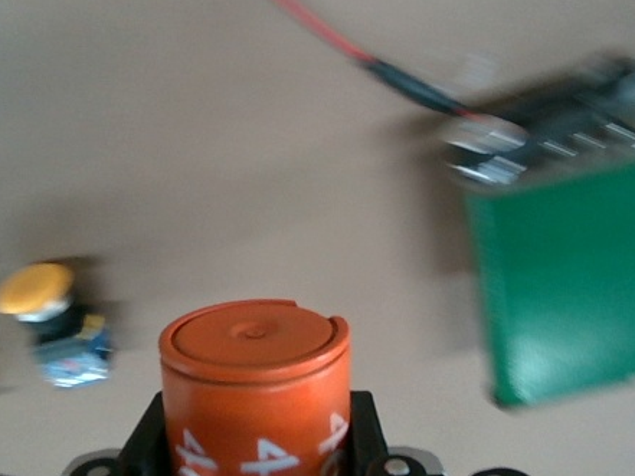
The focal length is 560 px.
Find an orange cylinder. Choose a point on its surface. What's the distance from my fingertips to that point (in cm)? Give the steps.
Where the fingertips would meet: at (264, 419), depth ≈ 16.4 cm
Orange cylinder: at (255, 410), depth ≈ 11.6 cm
Ahead = object depth - fingertip depth = 11.6 - 16.4 = -4.8 cm
Right of the fingertips ≈ 0.1 cm
Down from the fingertips ≈ -2.0 cm
Total distance = sqrt(ahead^2 + right^2 + down^2) = sqrt((-4.8)^2 + 0.1^2 + (-2.0)^2) = 5.2 cm
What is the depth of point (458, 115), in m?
0.304
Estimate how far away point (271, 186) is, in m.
0.321
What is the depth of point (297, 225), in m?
0.335
